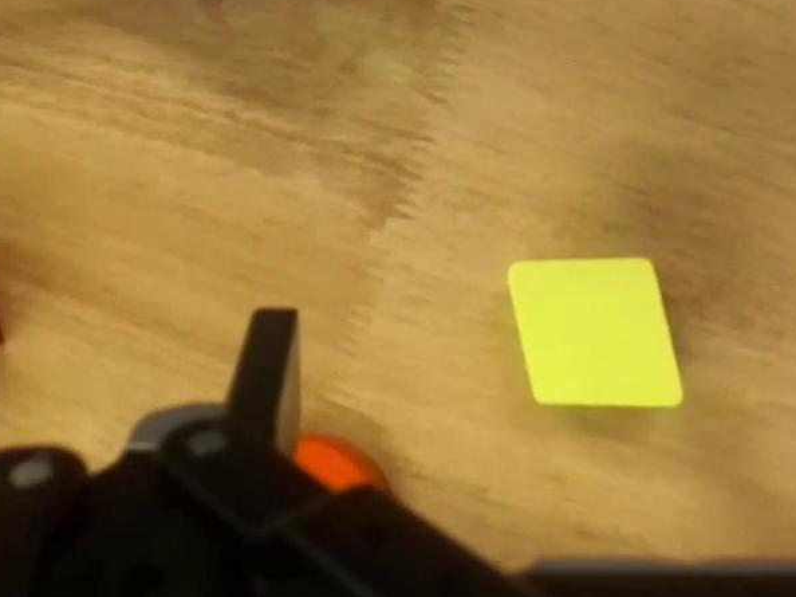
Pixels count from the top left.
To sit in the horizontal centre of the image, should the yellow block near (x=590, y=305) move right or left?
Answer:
Left
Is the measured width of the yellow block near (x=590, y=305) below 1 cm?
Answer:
No
